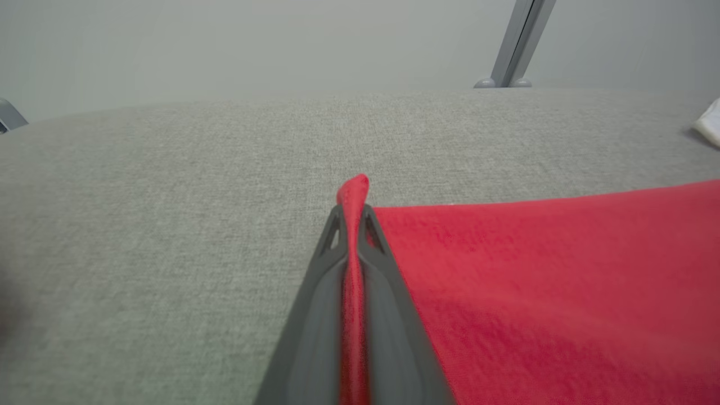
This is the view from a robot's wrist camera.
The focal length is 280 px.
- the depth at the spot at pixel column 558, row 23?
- Roughly 44.6 centimeters.
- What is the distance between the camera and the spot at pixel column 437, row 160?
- Roughly 15.8 centimeters.
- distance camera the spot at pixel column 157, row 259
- Roughly 11.4 centimeters.
